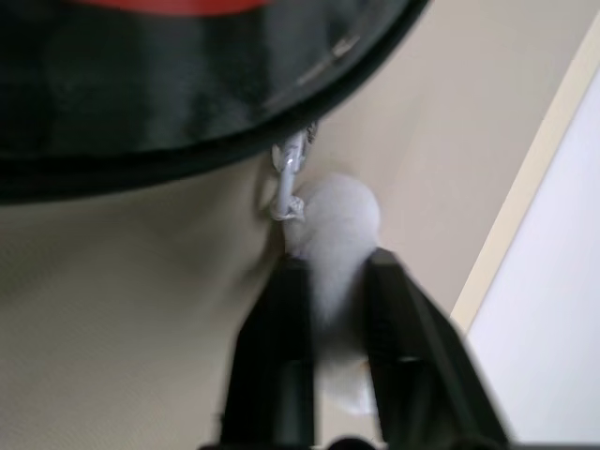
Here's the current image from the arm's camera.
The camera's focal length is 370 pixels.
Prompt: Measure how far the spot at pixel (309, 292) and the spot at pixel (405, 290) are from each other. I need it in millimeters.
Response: The distance is about 19 millimetres.

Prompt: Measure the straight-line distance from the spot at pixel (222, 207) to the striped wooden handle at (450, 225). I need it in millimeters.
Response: I don't see a striped wooden handle.

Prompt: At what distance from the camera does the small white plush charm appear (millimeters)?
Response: 92 millimetres from the camera.

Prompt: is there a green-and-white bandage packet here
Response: No

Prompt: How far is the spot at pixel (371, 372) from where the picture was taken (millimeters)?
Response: Close to 73 millimetres.

